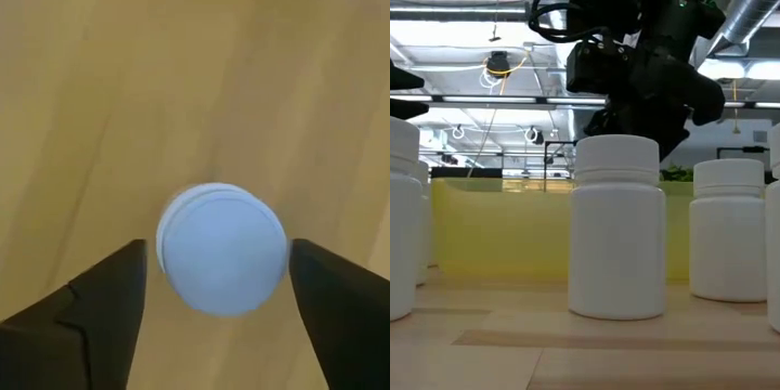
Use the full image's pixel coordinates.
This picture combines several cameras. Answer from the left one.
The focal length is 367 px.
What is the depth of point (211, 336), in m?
0.17
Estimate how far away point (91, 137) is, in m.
0.17
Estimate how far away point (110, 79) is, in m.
0.17
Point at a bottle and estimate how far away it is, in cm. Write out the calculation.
Location: (223, 248)
Edge pixels: (182, 299), (257, 199)
Size in the image = sqrt((257 - 182)^2 + (299 - 199)^2) = 125 px
Actual size: about 3.5 cm
Depth = focal length * actual size / size in the image = 367 * 3.5 / 125 = 10.3 cm
